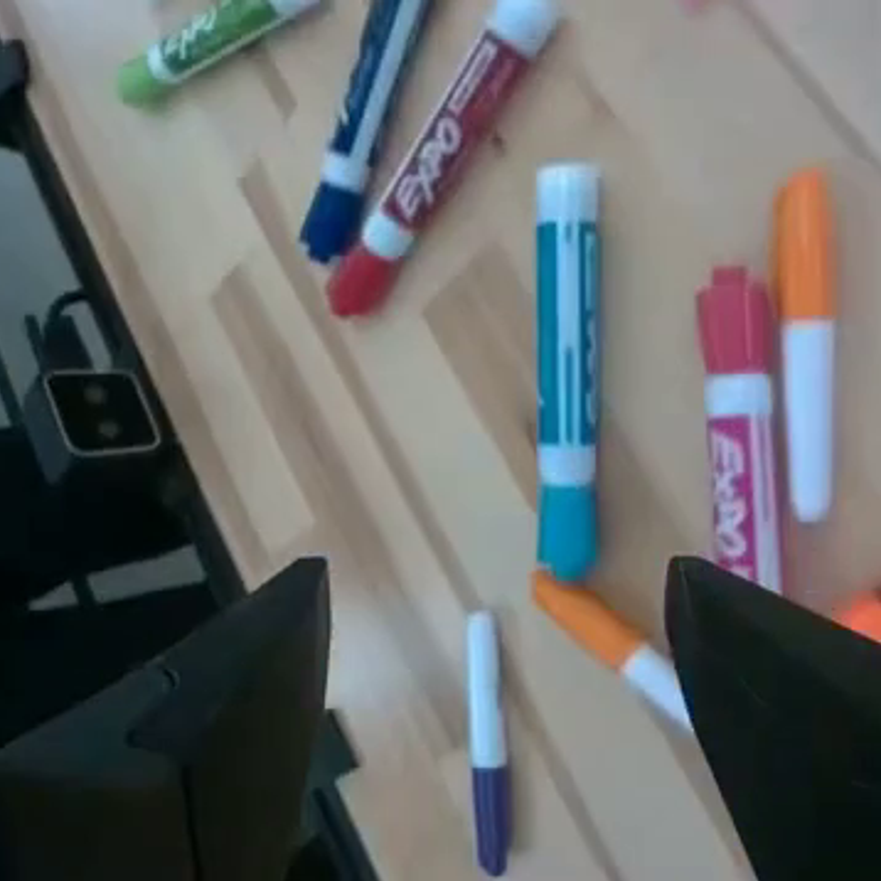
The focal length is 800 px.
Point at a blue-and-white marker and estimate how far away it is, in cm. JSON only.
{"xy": [569, 180], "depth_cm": 22.7}
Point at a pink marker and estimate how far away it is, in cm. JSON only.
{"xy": [732, 303], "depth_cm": 20.3}
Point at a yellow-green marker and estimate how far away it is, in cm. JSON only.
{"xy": [148, 75], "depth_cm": 34.1}
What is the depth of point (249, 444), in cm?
33.8
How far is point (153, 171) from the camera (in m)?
0.364
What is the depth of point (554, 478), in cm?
23.6
